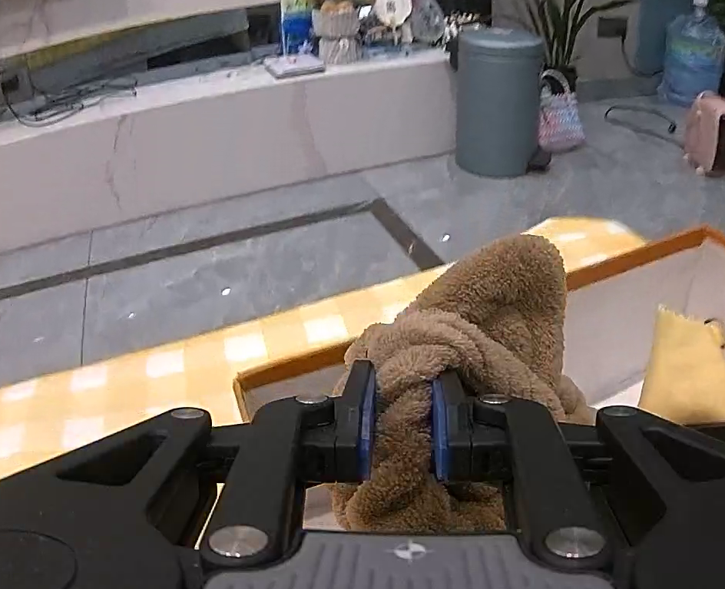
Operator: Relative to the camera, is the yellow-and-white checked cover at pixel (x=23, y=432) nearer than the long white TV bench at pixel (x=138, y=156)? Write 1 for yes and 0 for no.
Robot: 1
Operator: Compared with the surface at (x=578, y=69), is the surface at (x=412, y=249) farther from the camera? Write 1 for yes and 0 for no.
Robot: 0
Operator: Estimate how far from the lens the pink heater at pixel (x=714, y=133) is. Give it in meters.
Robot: 1.37
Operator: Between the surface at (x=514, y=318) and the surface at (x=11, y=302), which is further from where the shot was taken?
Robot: surface at (x=11, y=302)
